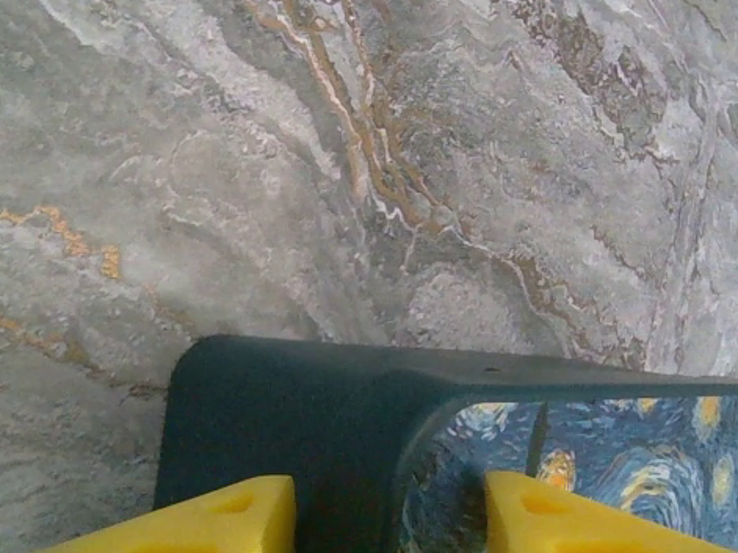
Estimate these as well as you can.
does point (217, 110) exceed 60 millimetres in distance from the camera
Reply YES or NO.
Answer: YES
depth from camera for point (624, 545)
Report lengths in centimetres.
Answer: That's 6.9 centimetres.
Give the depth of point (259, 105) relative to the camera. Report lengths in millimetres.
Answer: The depth is 147 millimetres.
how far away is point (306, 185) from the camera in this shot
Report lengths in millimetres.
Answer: I'd say 158 millimetres.
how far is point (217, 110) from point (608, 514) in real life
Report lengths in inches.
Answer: Around 4.4 inches, point to point.
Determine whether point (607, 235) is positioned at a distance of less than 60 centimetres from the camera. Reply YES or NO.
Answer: YES
